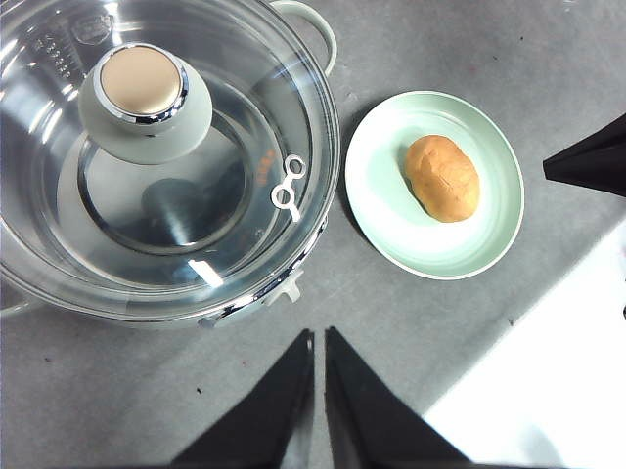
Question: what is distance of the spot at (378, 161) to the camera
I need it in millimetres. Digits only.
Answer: 477

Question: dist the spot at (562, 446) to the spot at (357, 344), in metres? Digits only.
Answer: 0.244

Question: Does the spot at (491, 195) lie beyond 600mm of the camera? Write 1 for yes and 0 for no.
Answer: 0

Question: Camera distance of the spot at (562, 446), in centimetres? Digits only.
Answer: 46.1

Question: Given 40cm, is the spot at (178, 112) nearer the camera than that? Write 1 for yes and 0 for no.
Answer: 1

